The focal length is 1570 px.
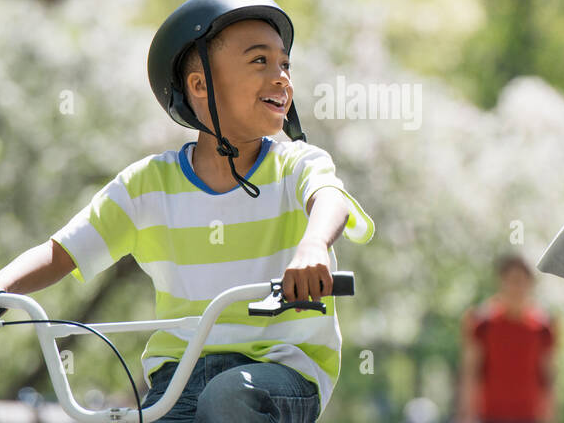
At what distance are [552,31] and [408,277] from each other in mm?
9762

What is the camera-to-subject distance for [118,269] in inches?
660

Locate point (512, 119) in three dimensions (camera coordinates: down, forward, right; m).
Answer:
(-1.27, 21.57, 3.19)

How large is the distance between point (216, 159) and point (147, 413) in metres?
0.86

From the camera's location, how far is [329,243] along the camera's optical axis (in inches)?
137

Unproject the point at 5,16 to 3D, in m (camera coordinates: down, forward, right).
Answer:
(-2.66, 21.56, -3.76)

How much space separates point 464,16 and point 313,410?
864 inches

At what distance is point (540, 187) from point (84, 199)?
19.1 feet

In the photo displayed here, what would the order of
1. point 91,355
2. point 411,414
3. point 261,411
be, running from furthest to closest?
1. point 411,414
2. point 91,355
3. point 261,411

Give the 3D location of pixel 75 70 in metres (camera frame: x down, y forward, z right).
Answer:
(-1.86, 20.84, -2.72)

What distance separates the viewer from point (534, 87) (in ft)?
73.5

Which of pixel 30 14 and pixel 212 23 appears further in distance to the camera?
pixel 30 14

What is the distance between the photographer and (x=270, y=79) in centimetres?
400

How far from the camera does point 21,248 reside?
1974 cm

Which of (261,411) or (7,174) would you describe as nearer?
(261,411)

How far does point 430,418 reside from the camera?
40.5 meters

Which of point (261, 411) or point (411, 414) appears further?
point (411, 414)

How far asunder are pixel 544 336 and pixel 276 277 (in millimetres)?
5869

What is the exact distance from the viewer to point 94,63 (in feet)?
68.4

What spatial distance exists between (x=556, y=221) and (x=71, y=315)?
625 cm

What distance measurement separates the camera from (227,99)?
4.01 m

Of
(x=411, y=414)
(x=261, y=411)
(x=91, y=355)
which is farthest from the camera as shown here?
(x=411, y=414)

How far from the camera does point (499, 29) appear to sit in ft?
97.5
